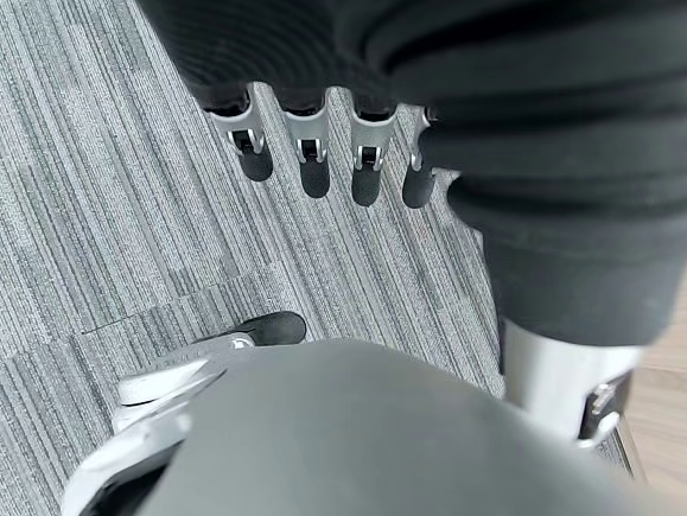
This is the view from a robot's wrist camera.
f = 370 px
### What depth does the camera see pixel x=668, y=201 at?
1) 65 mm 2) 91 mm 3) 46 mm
3)

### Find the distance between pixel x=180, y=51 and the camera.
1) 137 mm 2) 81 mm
2)

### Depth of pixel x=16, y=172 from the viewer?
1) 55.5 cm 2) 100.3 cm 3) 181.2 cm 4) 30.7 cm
1)

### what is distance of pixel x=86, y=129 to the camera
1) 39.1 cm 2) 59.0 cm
2)

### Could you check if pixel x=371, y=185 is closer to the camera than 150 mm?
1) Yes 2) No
2)

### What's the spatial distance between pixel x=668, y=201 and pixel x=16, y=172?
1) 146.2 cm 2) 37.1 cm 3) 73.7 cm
3)

